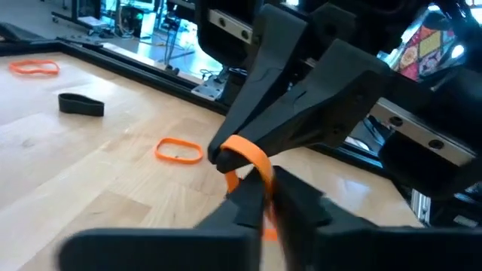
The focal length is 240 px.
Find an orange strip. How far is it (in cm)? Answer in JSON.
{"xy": [176, 141], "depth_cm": 34.5}
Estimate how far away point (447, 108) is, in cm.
11.5
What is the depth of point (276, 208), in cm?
9.5
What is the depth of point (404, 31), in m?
0.131
